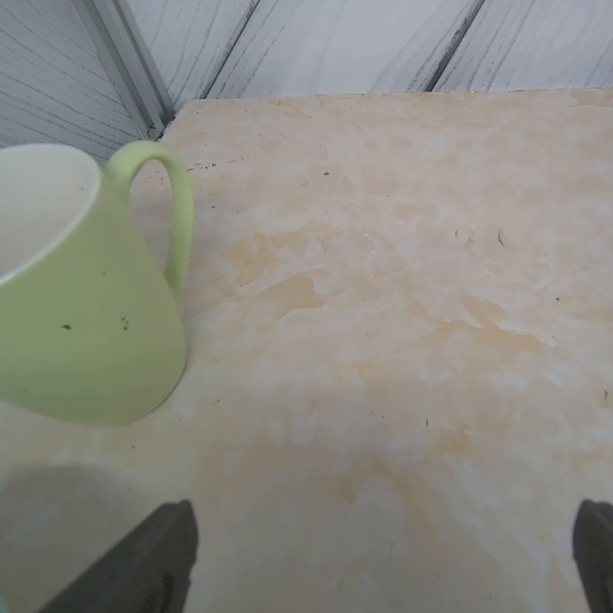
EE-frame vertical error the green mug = 1.1 inches up
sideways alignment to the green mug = 3.9 inches to the left
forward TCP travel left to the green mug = 1.6 inches
